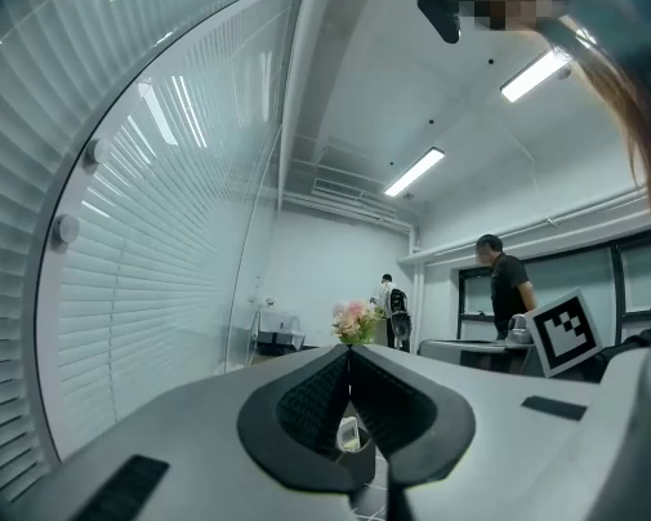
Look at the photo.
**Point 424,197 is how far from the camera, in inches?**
148.9

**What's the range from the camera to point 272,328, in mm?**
3105

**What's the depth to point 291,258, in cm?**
372.7

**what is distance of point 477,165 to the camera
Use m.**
2.491

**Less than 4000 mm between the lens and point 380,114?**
yes

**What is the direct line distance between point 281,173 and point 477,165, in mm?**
3163

